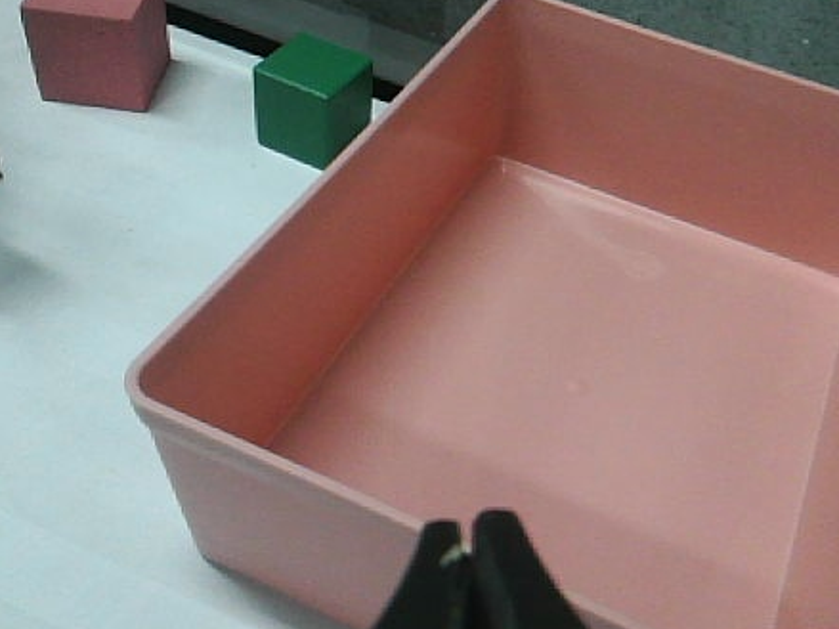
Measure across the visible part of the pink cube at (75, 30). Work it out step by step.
Physical size ~ 7.9 cm
Endpoints: (23, 24), (167, 41)
Apparent size = sqrt((167 - 23)**2 + (41 - 24)**2) = 145 px
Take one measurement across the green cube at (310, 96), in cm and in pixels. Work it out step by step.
Physical size ~ 6.6 cm
Endpoints: (290, 155), (329, 43)
Apparent size = sqrt((329 - 290)**2 + (155 - 43)**2) = 119 px
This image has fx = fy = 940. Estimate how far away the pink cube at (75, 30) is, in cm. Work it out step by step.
Distance from the camera = focal length * physical size / apparent size = 940 * 7.9 / 145 = 51.2 cm
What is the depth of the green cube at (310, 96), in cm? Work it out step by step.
Distance from the camera = focal length * physical size / apparent size = 940 * 6.6 / 119 = 52.1 cm
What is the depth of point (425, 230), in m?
0.492
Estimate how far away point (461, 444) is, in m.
0.412
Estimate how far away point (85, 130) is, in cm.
53.4
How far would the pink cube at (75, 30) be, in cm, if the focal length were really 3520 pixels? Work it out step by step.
Distance from the camera = focal length * physical size / apparent size = 3520 * 7.9 / 145 = 191.8 cm
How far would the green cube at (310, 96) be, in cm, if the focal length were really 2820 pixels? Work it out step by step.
Distance from the camera = focal length * physical size / apparent size = 2820 * 6.6 / 119 = 156.4 cm
